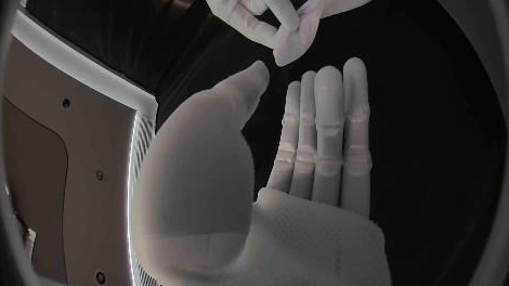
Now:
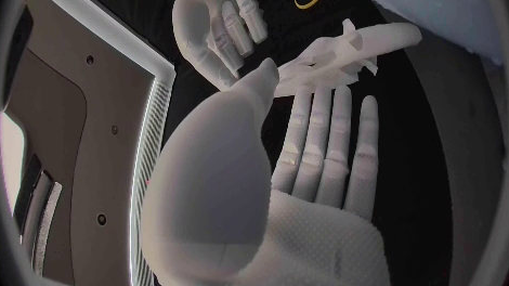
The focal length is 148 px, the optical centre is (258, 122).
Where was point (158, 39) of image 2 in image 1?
[135, 72]
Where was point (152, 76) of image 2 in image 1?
[132, 111]
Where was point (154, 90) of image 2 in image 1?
[137, 126]
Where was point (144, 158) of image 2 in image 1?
[136, 202]
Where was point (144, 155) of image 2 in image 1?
[136, 199]
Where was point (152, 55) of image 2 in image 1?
[130, 90]
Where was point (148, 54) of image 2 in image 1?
[126, 89]
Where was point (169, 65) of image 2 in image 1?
[149, 97]
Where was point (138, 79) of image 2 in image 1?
[118, 117]
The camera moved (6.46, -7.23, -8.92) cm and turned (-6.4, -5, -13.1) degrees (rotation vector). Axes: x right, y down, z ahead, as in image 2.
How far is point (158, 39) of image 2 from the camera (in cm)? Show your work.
In image 1: (135, 72)
Lens distortion: too large to triangulate
Depth ≈ 114.8 cm
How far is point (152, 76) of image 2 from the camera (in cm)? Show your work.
In image 1: (132, 111)
Lens distortion: too large to triangulate
Depth ≈ 113.3 cm
